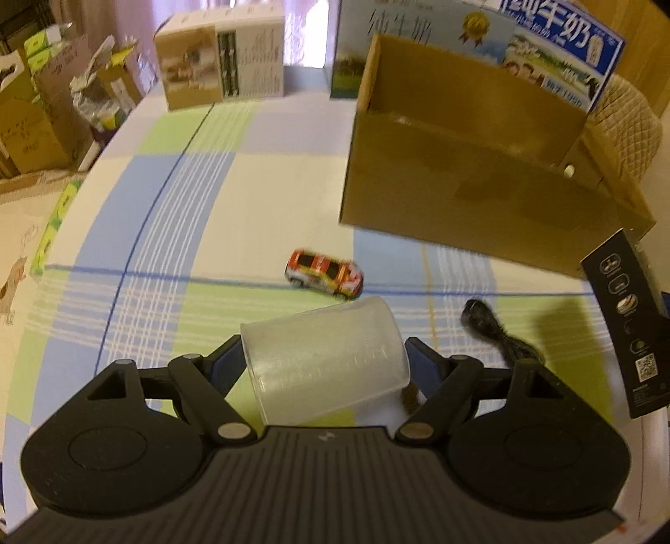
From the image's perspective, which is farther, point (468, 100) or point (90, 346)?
point (468, 100)

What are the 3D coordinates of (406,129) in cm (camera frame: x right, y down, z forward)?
(5.4, -9.3, 19.3)

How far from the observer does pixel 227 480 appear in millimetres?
45

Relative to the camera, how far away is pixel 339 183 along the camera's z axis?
1.079 feet

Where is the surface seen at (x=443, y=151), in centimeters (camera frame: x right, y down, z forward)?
(8.2, -8.2, 20.0)

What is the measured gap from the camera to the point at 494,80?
0.306 meters

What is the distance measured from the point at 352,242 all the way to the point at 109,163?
337 mm

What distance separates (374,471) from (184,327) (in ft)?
0.736

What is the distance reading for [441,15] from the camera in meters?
0.301

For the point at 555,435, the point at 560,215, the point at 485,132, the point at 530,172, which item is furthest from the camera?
the point at 485,132

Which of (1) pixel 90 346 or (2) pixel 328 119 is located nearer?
(1) pixel 90 346

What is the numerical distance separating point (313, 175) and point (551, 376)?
11.96 inches

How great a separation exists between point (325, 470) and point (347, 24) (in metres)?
0.445

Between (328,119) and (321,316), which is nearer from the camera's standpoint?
(321,316)

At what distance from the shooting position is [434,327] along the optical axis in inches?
9.94

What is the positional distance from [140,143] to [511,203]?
0.444 metres

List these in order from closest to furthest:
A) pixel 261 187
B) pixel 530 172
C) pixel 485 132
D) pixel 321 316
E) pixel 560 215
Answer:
pixel 321 316
pixel 530 172
pixel 560 215
pixel 261 187
pixel 485 132

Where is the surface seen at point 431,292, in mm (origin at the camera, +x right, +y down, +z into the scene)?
(94, 23, 270)

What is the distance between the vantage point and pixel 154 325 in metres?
0.232

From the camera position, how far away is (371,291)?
0.266 meters

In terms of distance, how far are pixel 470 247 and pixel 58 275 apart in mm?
431

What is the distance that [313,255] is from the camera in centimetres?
25.7

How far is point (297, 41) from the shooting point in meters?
1.072
